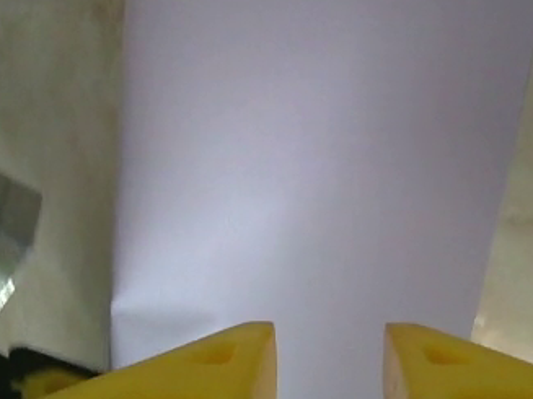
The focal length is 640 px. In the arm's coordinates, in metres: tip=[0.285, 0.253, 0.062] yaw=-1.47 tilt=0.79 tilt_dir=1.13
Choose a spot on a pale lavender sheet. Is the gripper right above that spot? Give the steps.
Pale lavender sheet: at (333, 23)
Going straight down, the gripper lands at: (495, 268)
Offset right in the picture ≈ -0.026 m
Offset up in the picture ≈ 0.051 m
Picture right, in the arm's axes = (cos(yaw), sin(yaw)) = (cos(-1.47), sin(-1.47)) = (0.101, -0.995)
Picture up, in the arm's axes = (-sin(yaw), cos(yaw)) = (0.995, 0.101)
Move = offset right · picture right + offset up · picture up = -0.026 · (0.101, -0.995) + 0.051 · (0.995, 0.101) = (0.048, 0.031) m
Target = tip + move = (0.285, 0.253) + (0.048, 0.031) = (0.333, 0.284) m
Length of the move = √(0.048² + 0.031²) = 0.057 m
Lined up (within 0.02 m)? 0.057 ≥ 0.02, so no
